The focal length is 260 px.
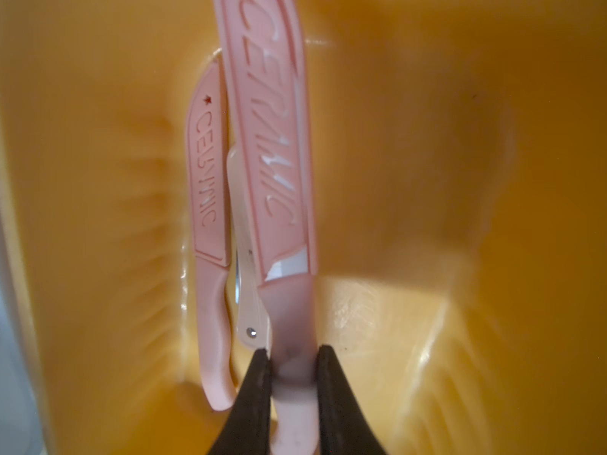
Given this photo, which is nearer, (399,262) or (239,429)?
(239,429)

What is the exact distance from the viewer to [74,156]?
3.36 inches

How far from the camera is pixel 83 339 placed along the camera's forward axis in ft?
0.341

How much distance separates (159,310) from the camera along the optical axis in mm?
141

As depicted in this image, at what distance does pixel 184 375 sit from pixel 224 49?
179 millimetres

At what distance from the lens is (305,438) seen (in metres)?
0.094

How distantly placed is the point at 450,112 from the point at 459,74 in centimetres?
1.2

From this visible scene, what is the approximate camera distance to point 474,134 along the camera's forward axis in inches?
3.98

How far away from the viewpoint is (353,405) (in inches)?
2.75

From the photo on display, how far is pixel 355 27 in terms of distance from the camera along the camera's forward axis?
3.84 inches

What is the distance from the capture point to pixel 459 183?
10.7cm

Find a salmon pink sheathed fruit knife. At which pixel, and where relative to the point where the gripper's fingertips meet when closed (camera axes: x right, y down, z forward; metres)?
(271, 157), offset (-0.005, -0.068, -0.023)

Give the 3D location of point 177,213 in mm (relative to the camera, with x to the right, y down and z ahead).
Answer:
(-69, -7, 135)

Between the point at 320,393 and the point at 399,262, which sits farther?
the point at 399,262

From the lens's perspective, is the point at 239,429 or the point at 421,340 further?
the point at 421,340

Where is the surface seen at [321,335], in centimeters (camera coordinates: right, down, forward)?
(0.9, 5.3, 13.7)

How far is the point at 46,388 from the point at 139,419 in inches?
2.60

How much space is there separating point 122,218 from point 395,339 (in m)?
0.139
